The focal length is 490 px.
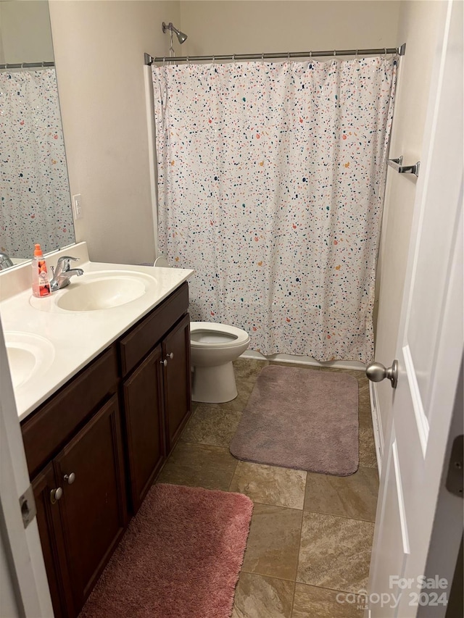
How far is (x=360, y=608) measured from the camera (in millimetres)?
1582

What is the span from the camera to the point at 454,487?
629 mm

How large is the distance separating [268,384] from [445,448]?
2.38 m

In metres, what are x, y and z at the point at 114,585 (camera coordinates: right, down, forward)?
(-0.39, 0.93, 1.65)

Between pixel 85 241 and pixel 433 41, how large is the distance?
164 centimetres

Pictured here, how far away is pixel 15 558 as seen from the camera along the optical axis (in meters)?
0.69

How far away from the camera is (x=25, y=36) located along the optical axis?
72.4 inches

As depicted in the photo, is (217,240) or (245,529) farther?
(217,240)

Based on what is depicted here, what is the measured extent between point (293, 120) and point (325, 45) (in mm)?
648

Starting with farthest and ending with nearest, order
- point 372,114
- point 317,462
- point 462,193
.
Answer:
point 372,114 > point 317,462 > point 462,193

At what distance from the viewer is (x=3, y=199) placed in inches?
71.5

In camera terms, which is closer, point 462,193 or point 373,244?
point 462,193

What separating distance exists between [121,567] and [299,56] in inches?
106

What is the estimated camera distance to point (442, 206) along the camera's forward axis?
79cm

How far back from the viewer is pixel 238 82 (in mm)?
2795

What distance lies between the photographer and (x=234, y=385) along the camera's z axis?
2857 mm

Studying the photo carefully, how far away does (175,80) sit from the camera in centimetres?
287

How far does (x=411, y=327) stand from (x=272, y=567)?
3.80 feet

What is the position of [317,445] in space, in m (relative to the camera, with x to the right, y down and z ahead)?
(0.42, 0.67, 2.41)

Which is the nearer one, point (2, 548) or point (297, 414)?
point (2, 548)

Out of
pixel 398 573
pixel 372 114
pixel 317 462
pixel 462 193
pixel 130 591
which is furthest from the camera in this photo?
pixel 372 114

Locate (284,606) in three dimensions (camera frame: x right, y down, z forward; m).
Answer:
(0.17, 0.97, 1.59)

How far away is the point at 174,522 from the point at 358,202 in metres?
1.99
